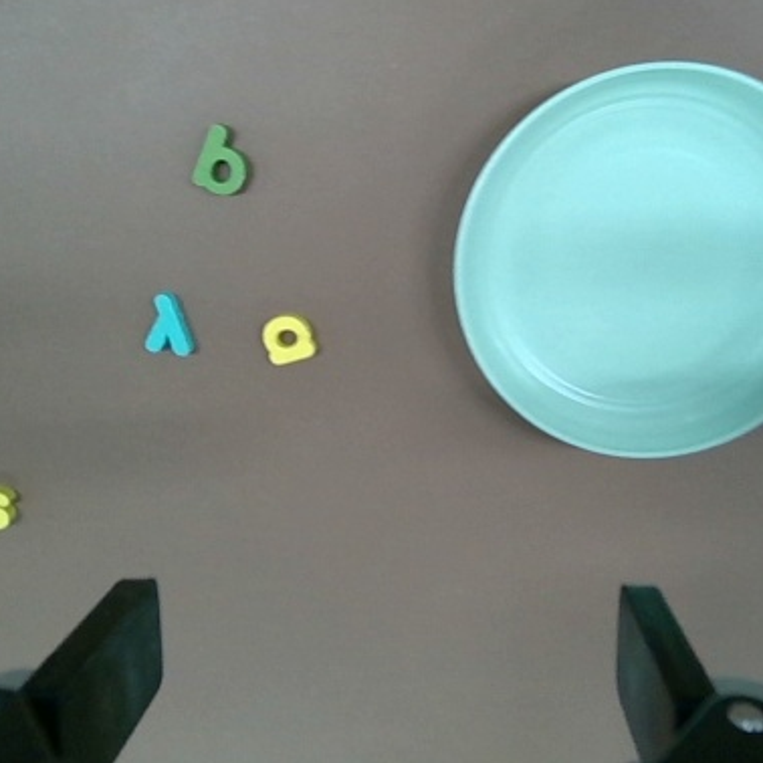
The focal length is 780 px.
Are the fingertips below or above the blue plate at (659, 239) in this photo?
below
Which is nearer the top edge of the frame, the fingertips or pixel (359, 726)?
the fingertips
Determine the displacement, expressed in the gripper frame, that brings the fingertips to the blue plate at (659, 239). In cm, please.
right by 12.2 / up by 7.2 / forward by 24.6
